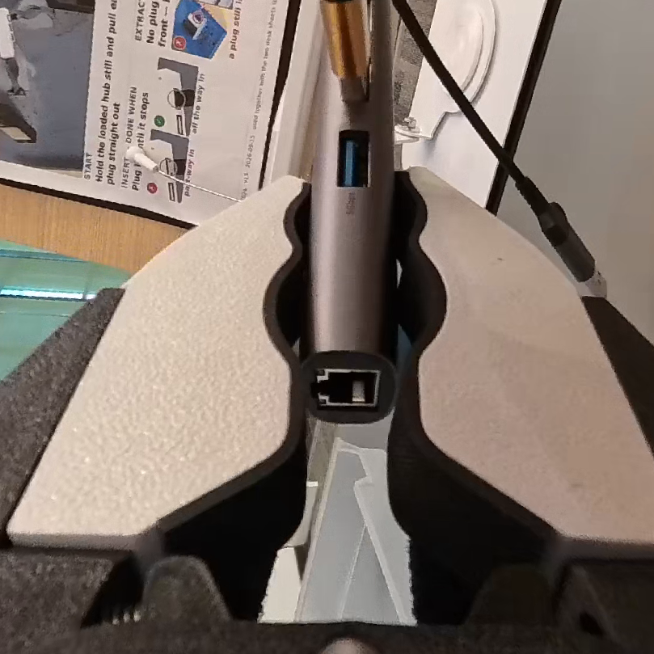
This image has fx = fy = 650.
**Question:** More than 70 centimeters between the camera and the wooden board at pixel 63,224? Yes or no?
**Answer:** no

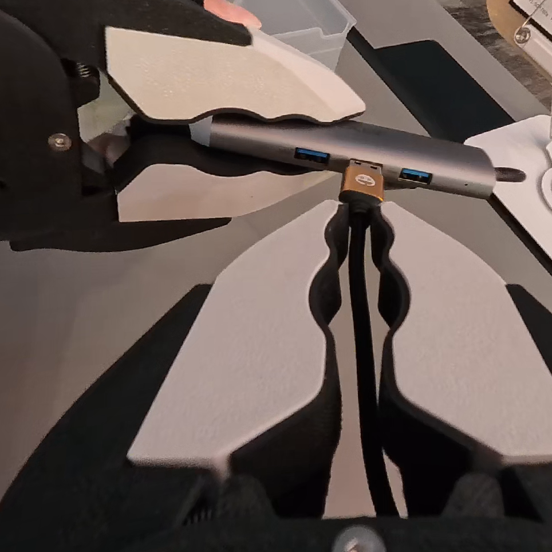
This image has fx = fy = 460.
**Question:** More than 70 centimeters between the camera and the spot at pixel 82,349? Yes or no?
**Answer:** no

